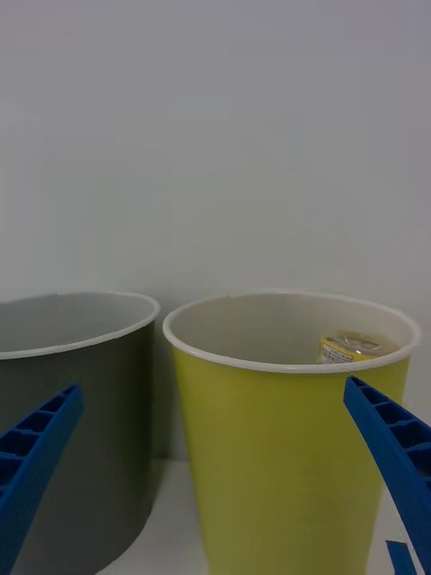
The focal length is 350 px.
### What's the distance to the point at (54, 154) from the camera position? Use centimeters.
The point at (54, 154) is at a depth of 39 cm.

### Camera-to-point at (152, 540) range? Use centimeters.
The depth at the point at (152, 540) is 35 cm.

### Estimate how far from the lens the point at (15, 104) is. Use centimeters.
The camera is separated from the point at (15, 104) by 38 cm.

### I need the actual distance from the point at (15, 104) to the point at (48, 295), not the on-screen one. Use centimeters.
The estimated distance from the point at (48, 295) to the point at (15, 104) is 21 cm.

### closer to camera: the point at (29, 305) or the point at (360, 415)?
Weighing the point at (29, 305) against the point at (360, 415) for camera distance, the nearer is the point at (360, 415).

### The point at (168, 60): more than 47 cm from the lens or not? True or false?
False

